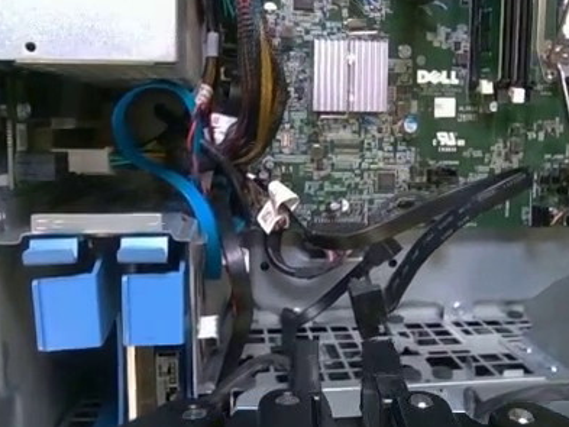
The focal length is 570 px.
The perforated cage @ (511, 346) is at a depth of 0.327 m.
Pixel (99, 187) lies at roughly 0.253 m from the camera.
The picture puts pixel (123, 5) at a depth of 0.179 m.
Measured in 3D, the distance from the perforated cage @ (511, 346) to pixel (7, 332) is 0.260 m.
The camera is separated from pixel (139, 110) by 0.263 m.
